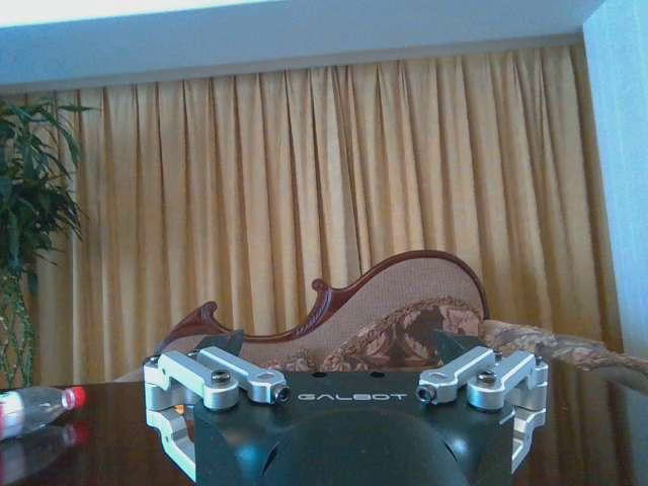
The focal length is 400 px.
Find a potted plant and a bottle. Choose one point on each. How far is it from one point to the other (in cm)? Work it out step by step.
Potted plant: pixel (38, 208), depth ~ 194.8 cm
Bottle: pixel (27, 409), depth ~ 55.2 cm
Difference in the image plane ~ 106.6 cm
Depth difference = 194.8 - 55.2 = 139.6 cm
Total distance = sqrt(difference in the image plane**2 + depth difference**2) = sqrt(106.6**2 + 139.6**2) = 175.6 cm
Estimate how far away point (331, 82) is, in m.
2.567
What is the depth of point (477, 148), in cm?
255.1
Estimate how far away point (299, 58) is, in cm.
242.9
